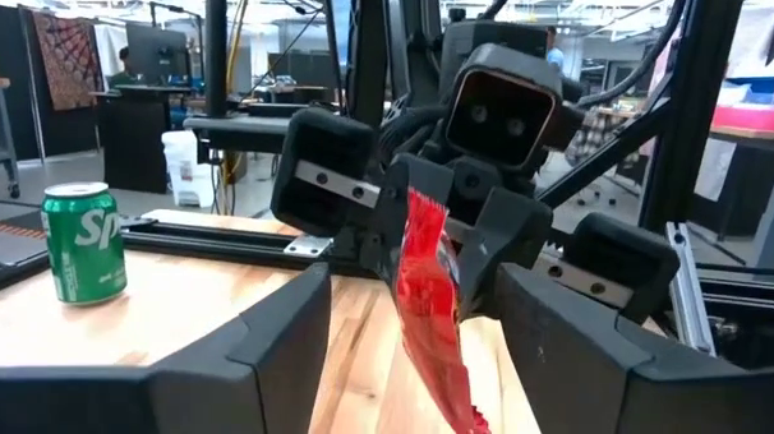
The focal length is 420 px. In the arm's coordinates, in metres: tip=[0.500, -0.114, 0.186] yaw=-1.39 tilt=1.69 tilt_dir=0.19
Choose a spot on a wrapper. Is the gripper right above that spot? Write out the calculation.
Wrapper: pixel (427, 285)
Going straight down, the gripper lands at: (416, 279)
Gap right in the picture ≈ 0.002 m
Gap up in the picture ≈ -0.007 m
Picture right, in the arm's axes = (cos(yaw), sin(yaw)) = (cos(-1.39), sin(-1.39)) = (0.180, -0.984)
Picture up, in the arm's axes = (-sin(yaw), cos(yaw)) = (0.984, 0.180)
Move = gap right × picture right + gap up × picture up = 0.002 × (0.180, -0.984) + (-0.007) × (0.984, 0.180) = (-0.007, -0.003) m
Target = tip + move = (0.500, -0.114) + (-0.007, -0.003) = (0.493, -0.117) m
Distance to move = √((-0.007)² + (-0.003)²) = 0.008 m
Lined up (within 0.02 m)? 0.008 < 0.02, so yes
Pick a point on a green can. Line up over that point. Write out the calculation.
Green can: pixel (81, 216)
Going straight down, the gripper lands at: (416, 279)
Gap right in the picture ≈ -0.299 m
Gap up in the picture ≈ 0.290 m
Picture right, in the arm's axes = (cos(yaw), sin(yaw)) = (cos(-1.39), sin(-1.39)) = (0.180, -0.984)
Picture up, in the arm's axes = (-sin(yaw), cos(yaw)) = (0.984, 0.180)
Move = gap right × picture right + gap up × picture up = -0.299 × (0.180, -0.984) + 0.290 × (0.984, 0.180) = (0.232, 0.346) m
Target = tip + move = (0.500, -0.114) + (0.232, 0.346) = (0.732, 0.232) m
Distance to move = √(0.232² + 0.346²) = 0.417 m
Already lined up (within 0.02 m)? 0.417 ≥ 0.02, so no
